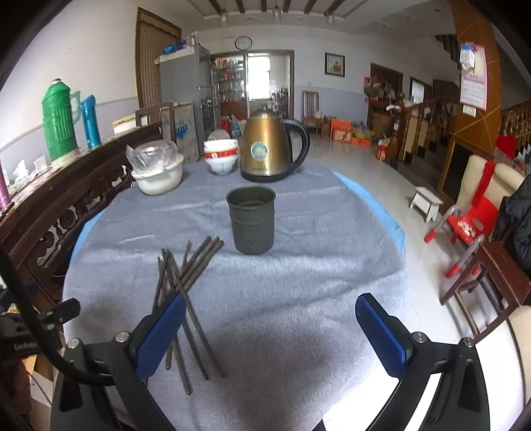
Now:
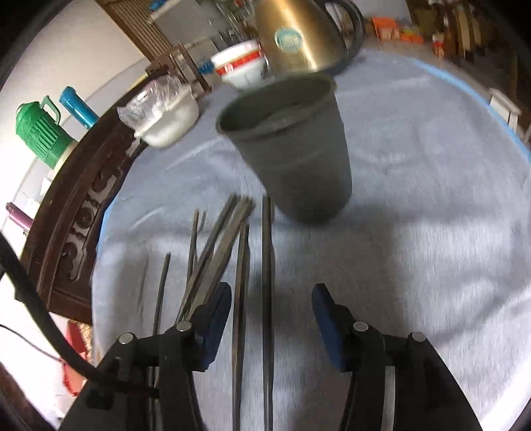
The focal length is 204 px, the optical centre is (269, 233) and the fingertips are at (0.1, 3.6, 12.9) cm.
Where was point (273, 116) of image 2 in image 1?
[248, 202]
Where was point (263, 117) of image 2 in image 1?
[243, 200]
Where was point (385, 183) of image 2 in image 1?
[289, 241]
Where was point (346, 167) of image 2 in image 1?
[272, 233]
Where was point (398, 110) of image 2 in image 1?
[309, 207]
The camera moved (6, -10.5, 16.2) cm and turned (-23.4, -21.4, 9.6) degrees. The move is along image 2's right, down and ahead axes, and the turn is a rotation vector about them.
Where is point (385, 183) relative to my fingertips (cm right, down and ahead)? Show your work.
Same point in image 1: (289, 241)
Lens distortion: too large to triangulate
Estimated depth ≈ 15.7 cm
Right of the camera ≈ 10.3 cm
Down from the camera ≈ -4.5 cm
From the fingertips = (right, down, depth) − fingertips = (10.3, -4.5, 15.7) − (0.1, 3.6, 12.9) = (10.2, -8.1, 2.8) cm
Would closing now pinch that exact spot? no
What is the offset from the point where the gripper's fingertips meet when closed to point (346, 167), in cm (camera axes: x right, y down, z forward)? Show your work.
Same point in image 1: (272, 233)
Lens distortion: too large to triangulate
Estimated depth ≈ 13.7 cm
Right of the camera ≈ 5.7 cm
Down from the camera ≈ -4.9 cm
From the fingertips = (right, down, depth) − fingertips = (5.7, -4.9, 13.7) − (0.1, 3.6, 12.9) = (5.6, -8.5, 0.8) cm
Would closing now pinch that exact spot? no
